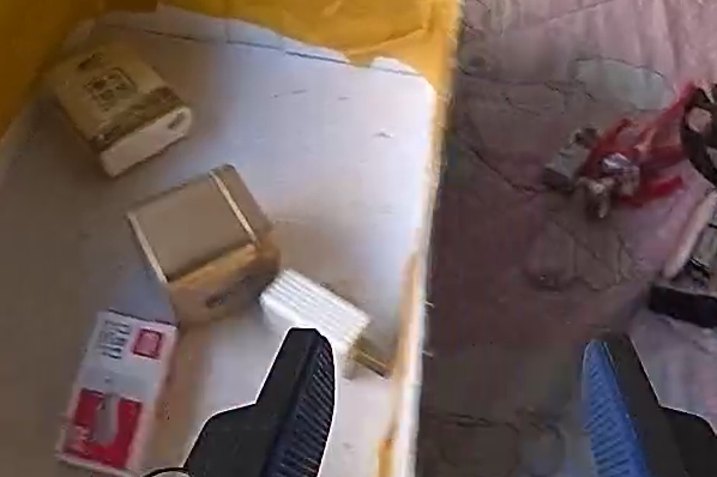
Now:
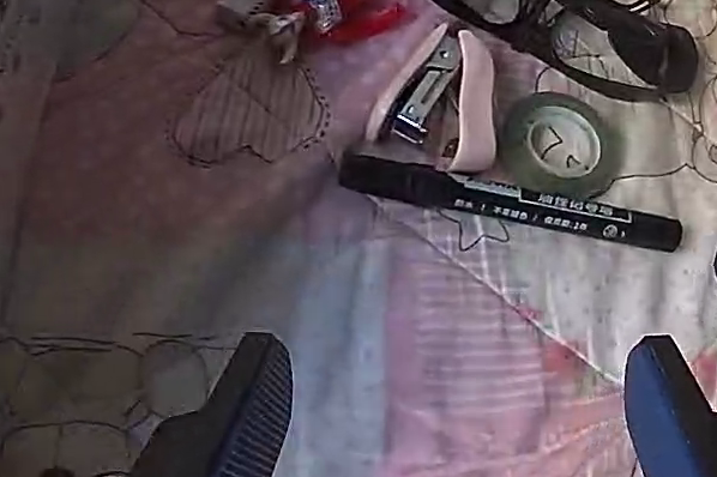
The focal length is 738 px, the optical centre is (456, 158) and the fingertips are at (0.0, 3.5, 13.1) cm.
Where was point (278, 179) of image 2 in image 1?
[610, 303]
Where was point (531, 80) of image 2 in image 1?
out of view
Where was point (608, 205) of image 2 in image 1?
out of view
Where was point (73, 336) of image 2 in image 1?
[461, 414]
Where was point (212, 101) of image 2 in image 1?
[549, 242]
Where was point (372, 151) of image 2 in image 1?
[669, 285]
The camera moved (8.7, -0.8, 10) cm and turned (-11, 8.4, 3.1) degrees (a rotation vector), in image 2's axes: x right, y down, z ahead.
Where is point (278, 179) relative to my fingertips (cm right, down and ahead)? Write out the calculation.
Match in image 1: (610, 303)
Lens distortion: small
Corrected for the turn = (610, 303) rotated by (11, -8.4, -3.1) degrees = (501, 153)
Shift in x = 501 - 278 = 223 px
Pixels from centre = 501 - 456 = 45 px
Depth = (focal length * move right - pixels from centre * move ahead) / shift = (738 * 8.7 - 45 * 10) / 223 = (6420.6 - 450) / 223 = 5970.6 / 223 = 26.8 cm
Right of the camera = (x - centre x) * depth / focal length = (278 - 456) * 26.8 / 738 = -6.5 cm
Down from the camera = (y - centre y) * depth / focal length = (179 - 158) * 26.8 / 738 = 0.8 cm
From the fingertips = (right, down, depth) - fingertips = (-6.5, 0.8, 26.8) - (0.0, 3.5, 13.1) = (-6.5, -2.7, 13.7) cm
If I closed now, would that point be between the fingertips? no
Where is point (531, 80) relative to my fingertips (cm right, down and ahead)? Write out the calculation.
Match in image 1: out of view, so can't triangulate
Depth by eye: about 31.8 cm
Right of the camera = (x - centre x) * depth / focal length = (531 - 456) * 31.8 / 738 = 3.2 cm
Down from the camera = (y - centre y) * depth / focal length = (80 - 158) * 31.8 / 738 = -3.4 cm
From the fingertips = (right, down, depth) - fingertips = (3.2, -3.4, 31.8) - (0.0, 3.5, 13.1) = (3.2, -6.9, 18.7) cm
If I closed now, would that point be between the fingertips? no
